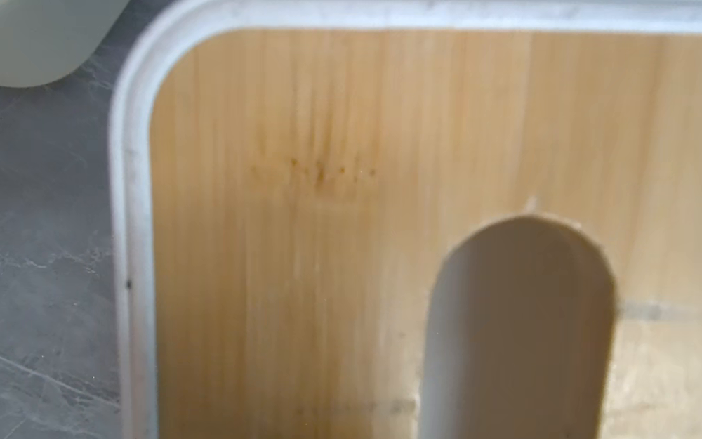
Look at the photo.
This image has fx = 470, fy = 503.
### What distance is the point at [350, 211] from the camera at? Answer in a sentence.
The camera depth at the point at [350, 211] is 7 cm.

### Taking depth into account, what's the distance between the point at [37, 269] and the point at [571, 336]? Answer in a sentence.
The point at [37, 269] and the point at [571, 336] are 19 cm apart.

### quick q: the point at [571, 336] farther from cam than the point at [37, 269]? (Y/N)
N

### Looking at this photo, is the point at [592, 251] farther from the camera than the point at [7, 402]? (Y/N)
N

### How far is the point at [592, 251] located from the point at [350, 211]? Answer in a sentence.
Measured in 3D, the distance from the point at [592, 251] to the point at [350, 211] is 4 cm.

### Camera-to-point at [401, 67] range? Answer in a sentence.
The point at [401, 67] sits 7 cm from the camera.

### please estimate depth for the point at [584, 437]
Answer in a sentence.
The camera sees the point at [584, 437] at a depth of 8 cm.

